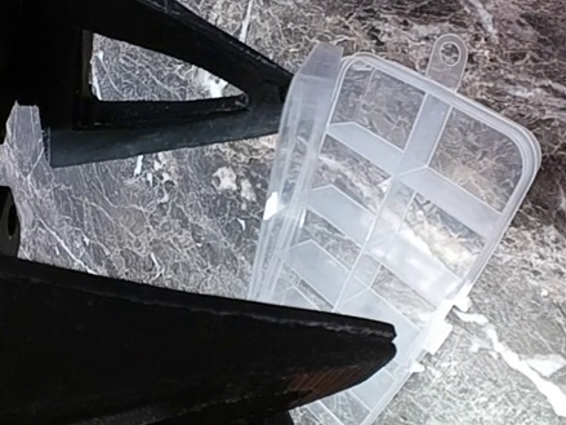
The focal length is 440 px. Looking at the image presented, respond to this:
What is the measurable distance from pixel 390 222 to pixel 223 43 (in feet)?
0.28

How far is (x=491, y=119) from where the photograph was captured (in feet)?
0.41

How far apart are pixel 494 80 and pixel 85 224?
292 mm

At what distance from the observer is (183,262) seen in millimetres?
237

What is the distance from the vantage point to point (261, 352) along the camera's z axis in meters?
0.05

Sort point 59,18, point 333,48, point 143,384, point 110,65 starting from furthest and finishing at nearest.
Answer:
point 110,65 > point 333,48 > point 59,18 > point 143,384

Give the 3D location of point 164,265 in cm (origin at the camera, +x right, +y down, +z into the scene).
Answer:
(-6.9, 3.1, 25.0)

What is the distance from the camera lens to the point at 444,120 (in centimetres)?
13.5

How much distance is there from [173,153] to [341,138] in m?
0.11

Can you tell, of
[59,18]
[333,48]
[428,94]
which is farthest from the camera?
[333,48]

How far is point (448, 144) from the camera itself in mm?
135

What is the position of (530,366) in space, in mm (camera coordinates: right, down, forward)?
(84, 52, 128)

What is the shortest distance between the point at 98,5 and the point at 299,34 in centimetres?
9.6

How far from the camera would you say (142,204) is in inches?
10.03

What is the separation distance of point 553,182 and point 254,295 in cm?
13.7

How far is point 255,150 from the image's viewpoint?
0.19 meters

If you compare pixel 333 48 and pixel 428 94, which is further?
pixel 333 48

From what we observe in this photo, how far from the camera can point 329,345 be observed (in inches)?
2.48

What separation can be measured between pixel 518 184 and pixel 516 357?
58 millimetres

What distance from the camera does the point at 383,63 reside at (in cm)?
14.6

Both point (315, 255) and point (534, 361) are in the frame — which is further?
point (315, 255)

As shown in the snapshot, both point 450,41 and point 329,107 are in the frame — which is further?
point 329,107

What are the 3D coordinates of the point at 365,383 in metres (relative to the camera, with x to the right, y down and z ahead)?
(0.035, 0.070, 0.172)
